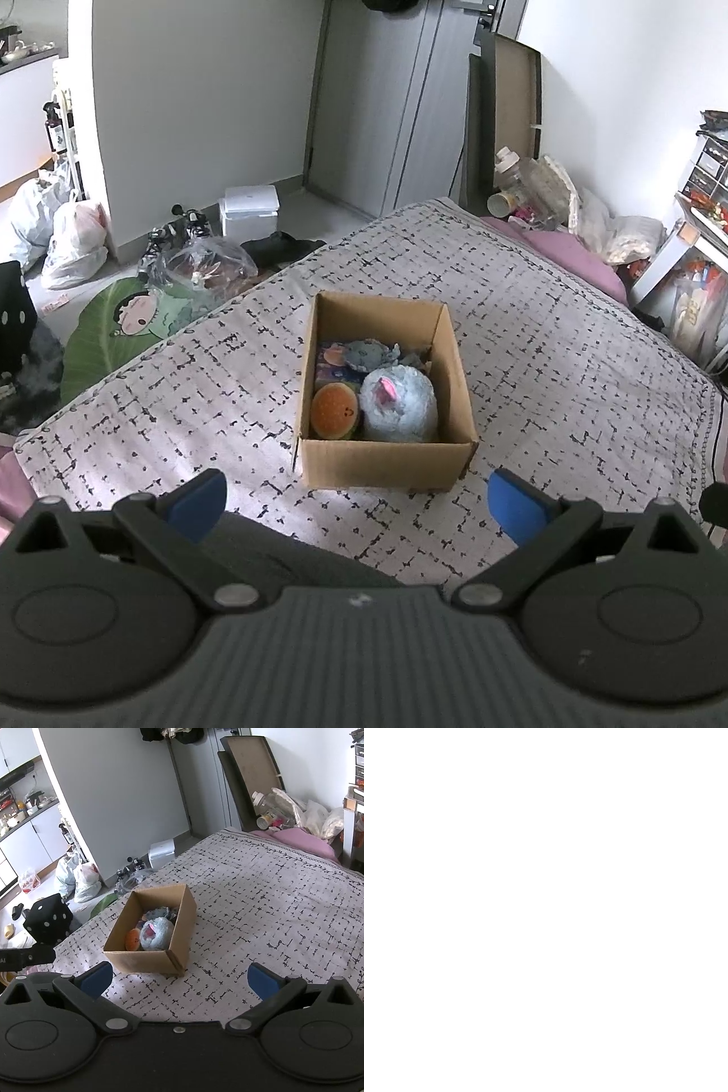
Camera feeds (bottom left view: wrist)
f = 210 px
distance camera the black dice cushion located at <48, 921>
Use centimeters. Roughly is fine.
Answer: 117
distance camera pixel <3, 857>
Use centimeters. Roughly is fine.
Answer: 203
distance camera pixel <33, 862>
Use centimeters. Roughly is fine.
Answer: 208
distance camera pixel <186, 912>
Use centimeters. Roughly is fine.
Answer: 46
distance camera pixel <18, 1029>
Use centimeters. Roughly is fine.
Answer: 4
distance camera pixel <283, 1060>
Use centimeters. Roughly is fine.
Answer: 4
